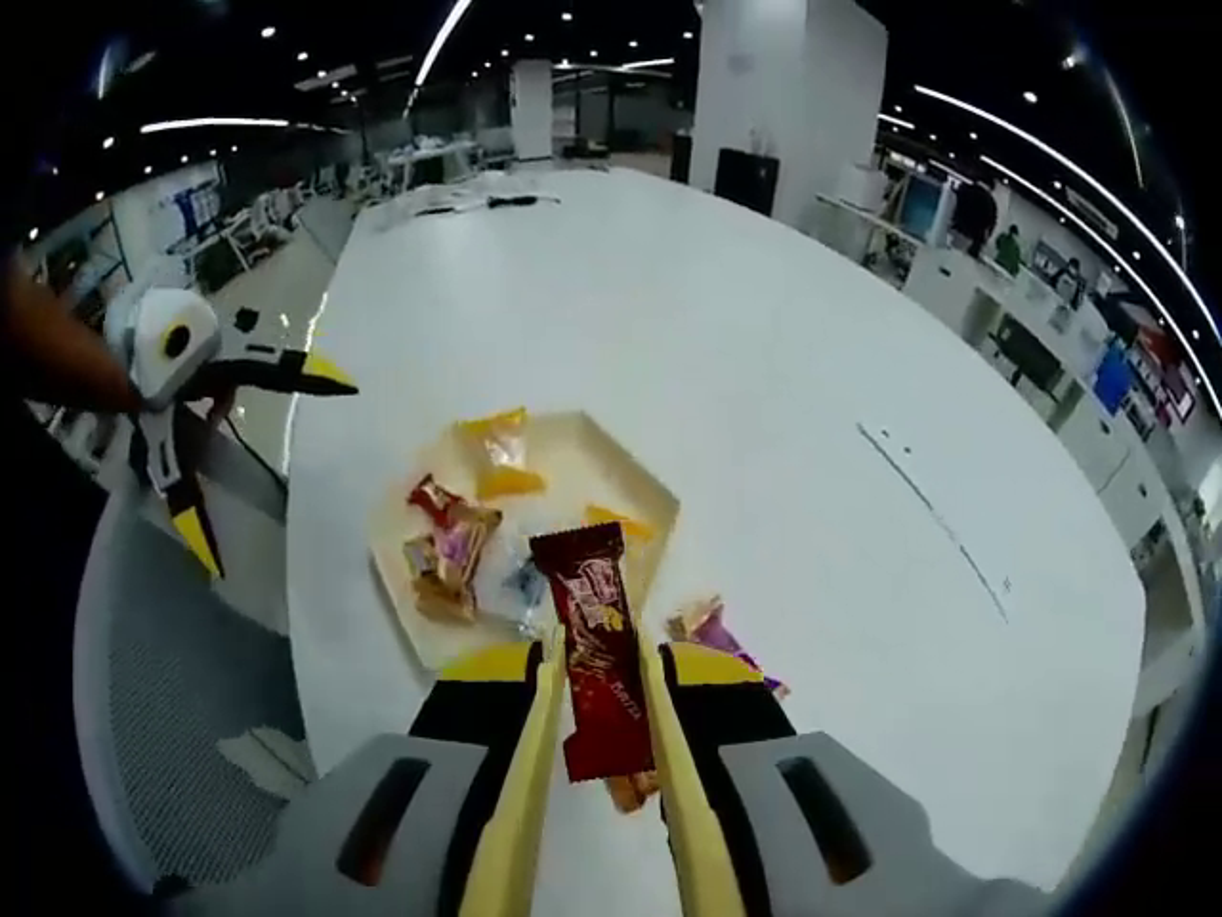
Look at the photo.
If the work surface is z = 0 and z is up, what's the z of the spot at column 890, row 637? approximately 0.0 cm
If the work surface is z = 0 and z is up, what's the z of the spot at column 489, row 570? approximately 1.8 cm
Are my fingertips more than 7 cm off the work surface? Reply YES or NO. YES
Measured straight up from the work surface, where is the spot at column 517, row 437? approximately 2.8 cm
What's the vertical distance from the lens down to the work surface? approximately 26.0 cm
